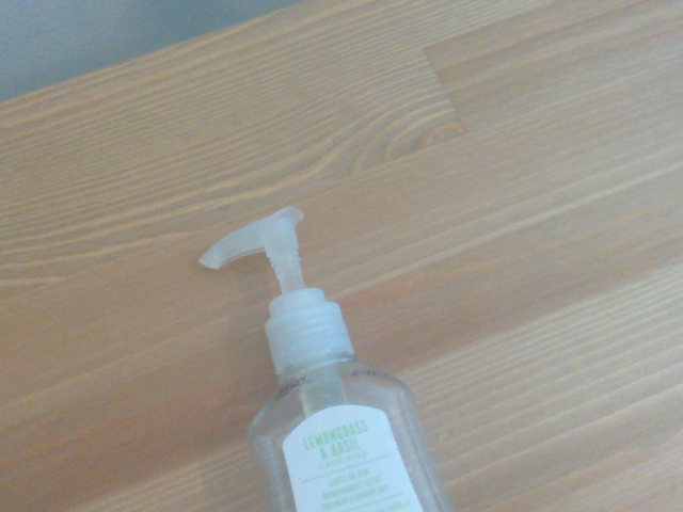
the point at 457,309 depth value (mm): 242
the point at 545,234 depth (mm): 252
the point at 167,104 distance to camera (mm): 272
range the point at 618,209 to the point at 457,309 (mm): 77
